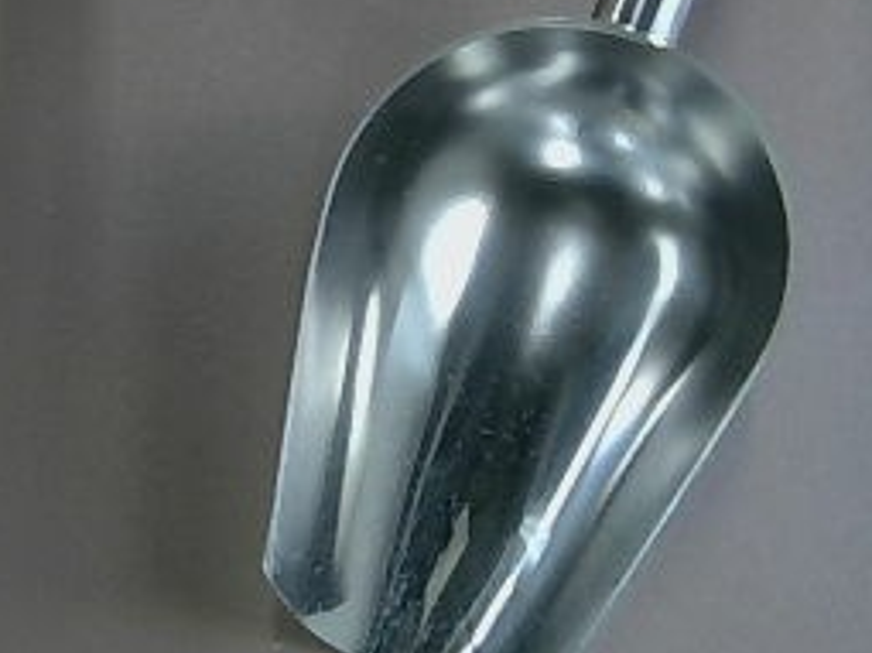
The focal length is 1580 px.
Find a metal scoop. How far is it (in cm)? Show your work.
Position in the image: (545, 282)
Opposite edges: (424, 66), (779, 208)
Size in pixels = sqrt((779 - 424)^2 + (208 - 66)^2) = 382 px
True size: about 7.9 cm
Depth = focal length * true size / size in pixels = 1580 * 7.9 / 382 = 32.7 cm
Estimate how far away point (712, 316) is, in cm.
33.5
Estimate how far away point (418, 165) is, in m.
0.338
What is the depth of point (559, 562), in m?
0.340
